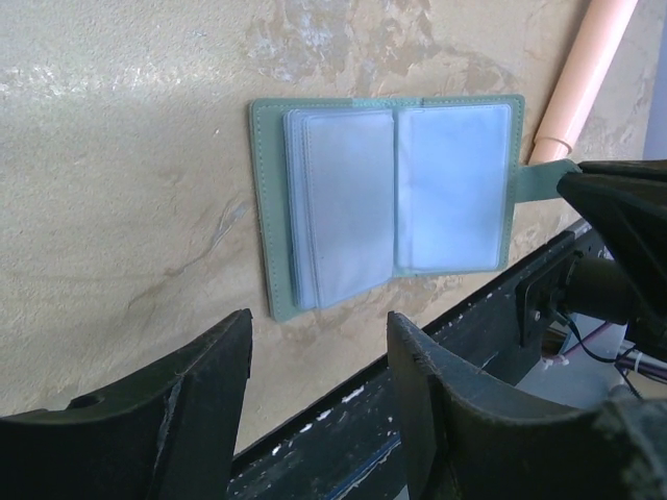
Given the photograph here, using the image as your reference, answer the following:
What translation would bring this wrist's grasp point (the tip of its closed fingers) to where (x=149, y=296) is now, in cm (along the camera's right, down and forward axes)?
(-6.7, -0.7, 1.2)

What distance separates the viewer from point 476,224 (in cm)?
22.7

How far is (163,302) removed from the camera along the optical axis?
16.4 centimetres

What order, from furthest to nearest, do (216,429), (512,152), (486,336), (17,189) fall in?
(486,336)
(512,152)
(17,189)
(216,429)

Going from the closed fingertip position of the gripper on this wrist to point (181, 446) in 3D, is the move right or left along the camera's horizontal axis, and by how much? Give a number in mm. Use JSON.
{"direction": "left", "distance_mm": 23}

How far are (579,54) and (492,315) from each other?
0.227 metres

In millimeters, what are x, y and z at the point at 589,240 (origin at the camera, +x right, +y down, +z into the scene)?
(285, -15, 461)

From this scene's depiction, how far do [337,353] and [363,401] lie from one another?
0.044m

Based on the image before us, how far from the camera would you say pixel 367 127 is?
7.72 inches

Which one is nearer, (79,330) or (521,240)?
(79,330)

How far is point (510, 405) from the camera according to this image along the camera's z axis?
0.223 ft

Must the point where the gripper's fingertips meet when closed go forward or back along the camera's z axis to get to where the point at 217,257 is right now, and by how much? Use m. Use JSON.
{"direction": "forward", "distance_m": 0.027}

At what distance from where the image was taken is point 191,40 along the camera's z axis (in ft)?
0.493

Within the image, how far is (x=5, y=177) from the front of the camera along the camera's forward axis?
0.406 ft

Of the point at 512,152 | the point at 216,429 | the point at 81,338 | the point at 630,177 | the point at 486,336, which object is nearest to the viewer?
the point at 216,429

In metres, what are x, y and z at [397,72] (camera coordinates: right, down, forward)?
(0.031, -0.099, 0.222)

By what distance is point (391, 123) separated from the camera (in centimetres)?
20.5

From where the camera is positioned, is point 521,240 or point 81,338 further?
point 521,240

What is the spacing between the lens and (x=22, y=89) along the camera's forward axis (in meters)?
0.122

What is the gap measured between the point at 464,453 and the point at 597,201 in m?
0.170

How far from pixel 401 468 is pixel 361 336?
123mm

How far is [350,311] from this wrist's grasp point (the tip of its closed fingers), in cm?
9.2

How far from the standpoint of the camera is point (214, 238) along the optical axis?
0.568ft

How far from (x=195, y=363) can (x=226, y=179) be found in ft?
0.317

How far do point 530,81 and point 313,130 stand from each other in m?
0.230

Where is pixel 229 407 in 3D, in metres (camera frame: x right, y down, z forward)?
(-0.031, 0.044, 0.115)

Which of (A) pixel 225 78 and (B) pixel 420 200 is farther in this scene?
(B) pixel 420 200
